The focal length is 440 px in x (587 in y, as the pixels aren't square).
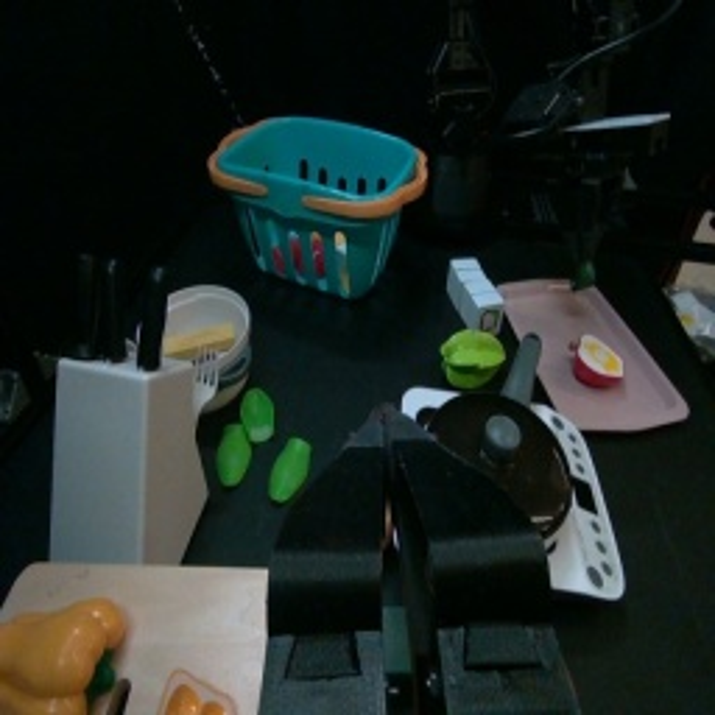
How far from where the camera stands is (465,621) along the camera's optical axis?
58mm

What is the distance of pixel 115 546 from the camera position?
30.3 cm

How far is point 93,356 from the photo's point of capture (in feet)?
1.013

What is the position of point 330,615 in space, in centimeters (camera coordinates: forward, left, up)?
(5.9, 0.4, -2.6)

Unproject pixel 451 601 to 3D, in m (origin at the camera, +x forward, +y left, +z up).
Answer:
(0.058, -0.012, -0.024)

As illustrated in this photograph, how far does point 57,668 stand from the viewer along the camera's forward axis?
20.4cm

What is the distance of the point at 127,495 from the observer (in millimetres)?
298

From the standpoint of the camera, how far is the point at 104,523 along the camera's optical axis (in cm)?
30.3

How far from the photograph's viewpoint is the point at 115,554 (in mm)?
303

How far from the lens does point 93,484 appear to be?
302 millimetres

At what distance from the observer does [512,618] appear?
5.8cm
